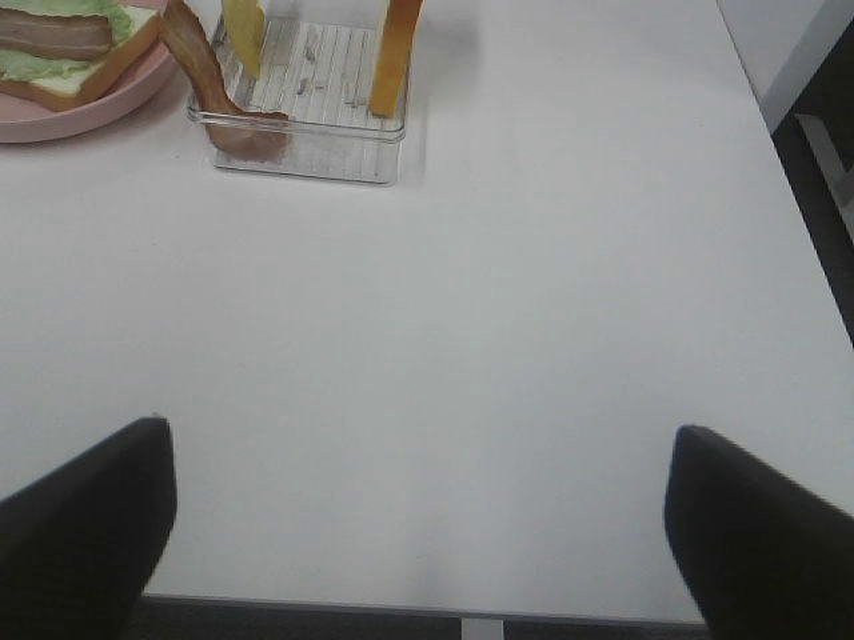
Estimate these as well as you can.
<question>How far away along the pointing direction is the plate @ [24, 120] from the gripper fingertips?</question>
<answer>About 32.4 centimeters, forward only.</answer>
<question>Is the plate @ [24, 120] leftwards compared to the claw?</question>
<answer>yes</answer>
